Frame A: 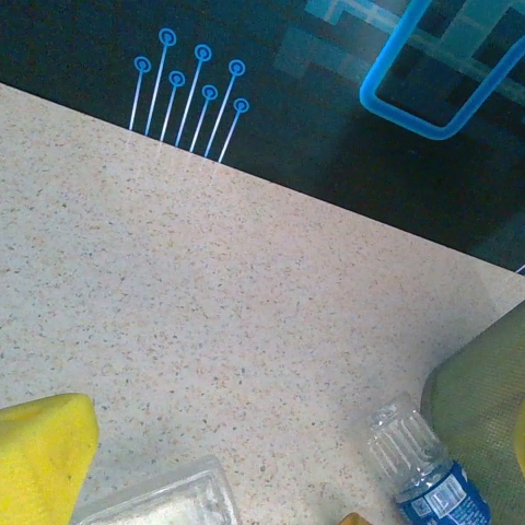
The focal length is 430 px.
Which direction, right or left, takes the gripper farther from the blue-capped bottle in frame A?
left
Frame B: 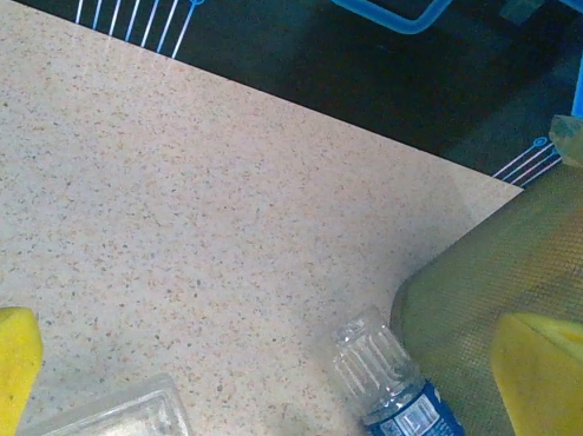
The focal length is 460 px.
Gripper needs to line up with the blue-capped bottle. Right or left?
right
